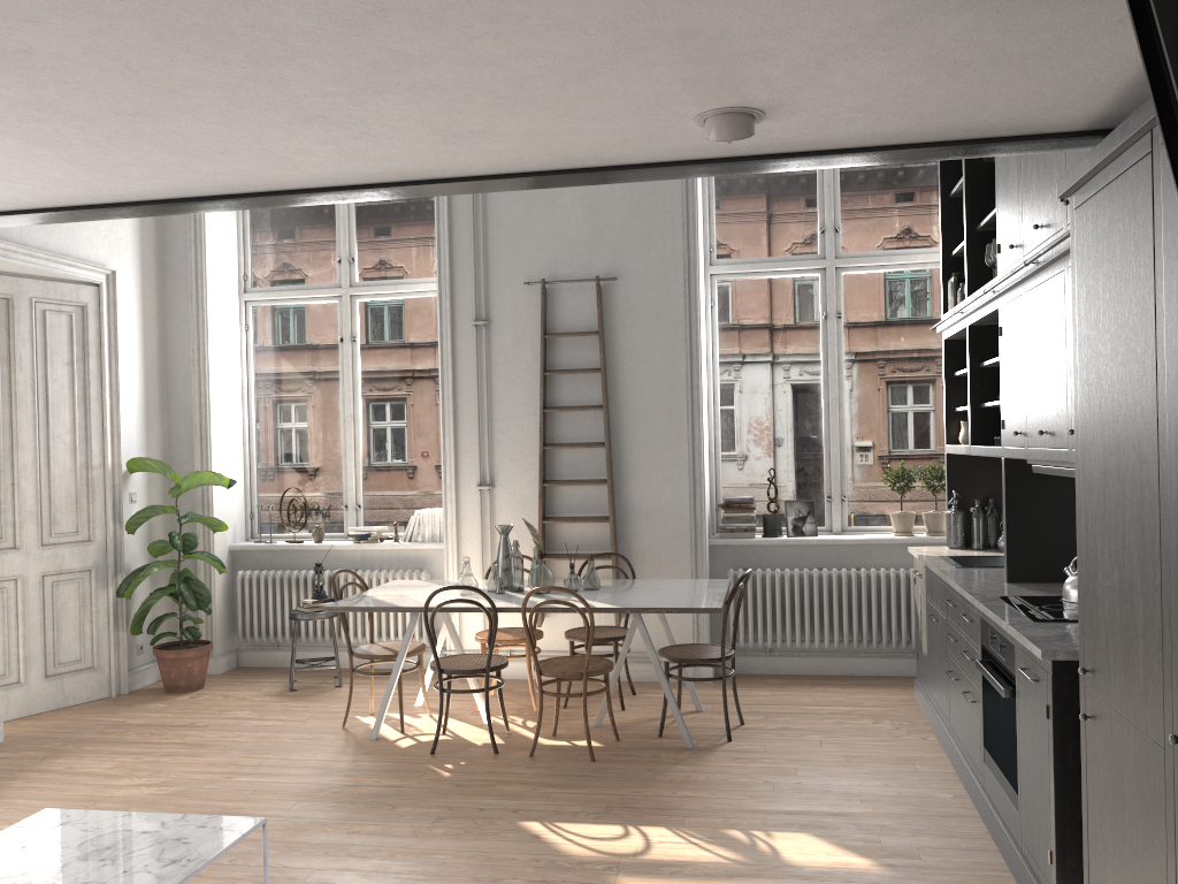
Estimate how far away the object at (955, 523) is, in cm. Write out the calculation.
Endpoints: (954, 489), (954, 548)
Actual size ≈ 36.0 cm
Size in the image = 548 - 489 = 59 px
Focal length ≈ 1020 px
Distance from the camera = focal length · actual size / size in the image = 1020 · 36.0 / 59 = 622.4 cm
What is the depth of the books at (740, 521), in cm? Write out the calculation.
Endpoints: (720, 521), (757, 521)
Actual size ≈ 26.2 cm
Size in the image = 757 - 720 = 37 px
Distance from the camera = focal length · actual size / size in the image = 1020 · 26.2 / 37 = 722.3 cm
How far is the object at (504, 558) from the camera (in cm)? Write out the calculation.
Endpoints: (504, 523), (505, 591)
Actual size ≈ 41.1 cm
Size in the image = √((505 - 504)² + (591 - 523)²) = 68 px
Distance from the camera = focal length · actual size / size in the image = 1020 · 41.1 / 68 = 616.5 cm
